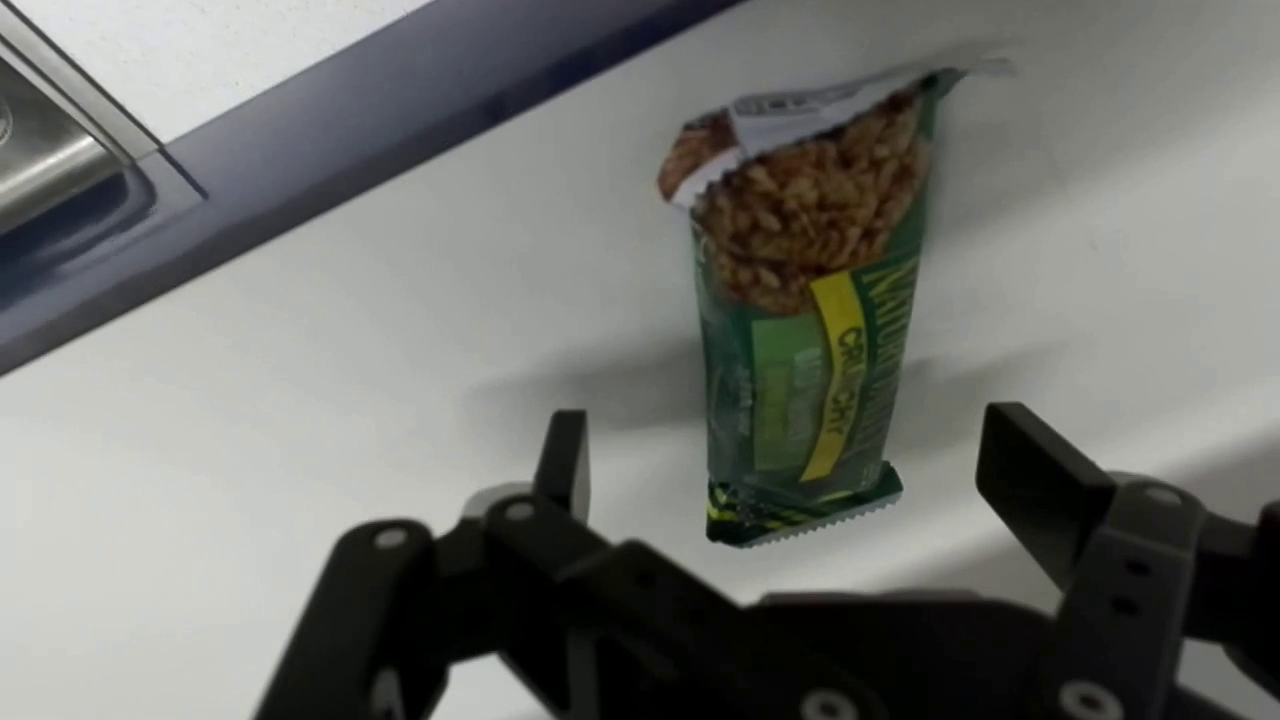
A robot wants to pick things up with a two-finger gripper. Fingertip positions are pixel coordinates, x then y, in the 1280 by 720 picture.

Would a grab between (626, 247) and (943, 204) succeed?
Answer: Yes

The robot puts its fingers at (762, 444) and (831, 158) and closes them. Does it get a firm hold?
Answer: No

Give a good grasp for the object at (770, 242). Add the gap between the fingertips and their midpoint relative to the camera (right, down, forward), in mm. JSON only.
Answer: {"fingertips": [[654, 381], [921, 315]], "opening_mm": 63, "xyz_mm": [32, -1, 165]}

